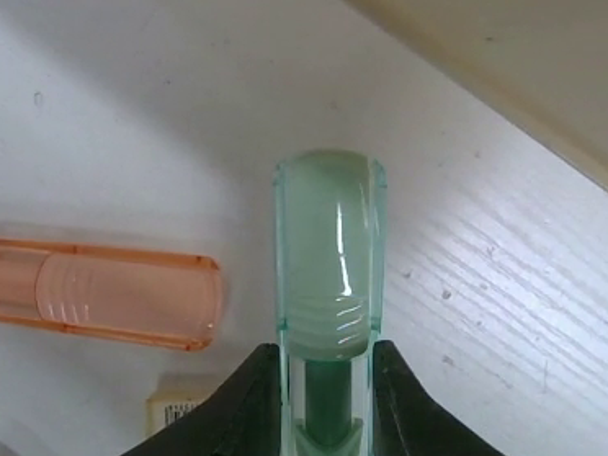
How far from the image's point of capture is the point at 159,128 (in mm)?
190

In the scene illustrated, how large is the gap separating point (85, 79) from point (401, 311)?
0.368 ft

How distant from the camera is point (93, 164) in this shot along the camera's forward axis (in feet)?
0.620

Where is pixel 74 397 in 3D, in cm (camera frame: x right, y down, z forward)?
(-6.5, 4.8, 18.4)

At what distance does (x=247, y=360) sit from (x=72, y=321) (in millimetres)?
70

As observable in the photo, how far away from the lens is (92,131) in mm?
190

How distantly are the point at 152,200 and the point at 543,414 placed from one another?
0.132 metres

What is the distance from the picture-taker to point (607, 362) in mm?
190

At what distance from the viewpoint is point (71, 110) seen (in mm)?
190

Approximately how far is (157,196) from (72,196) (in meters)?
0.024

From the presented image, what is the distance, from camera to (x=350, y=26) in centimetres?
19.4

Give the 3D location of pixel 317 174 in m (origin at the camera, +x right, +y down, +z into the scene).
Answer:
(0.003, -0.012, 0.147)

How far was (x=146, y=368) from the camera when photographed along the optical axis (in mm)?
185

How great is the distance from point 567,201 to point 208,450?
147mm

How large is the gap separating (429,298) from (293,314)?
5.8cm

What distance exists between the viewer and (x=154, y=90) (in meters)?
0.191

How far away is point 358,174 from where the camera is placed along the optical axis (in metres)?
0.149

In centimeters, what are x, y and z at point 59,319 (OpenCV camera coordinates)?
(-6.6, 2.5, 17.8)
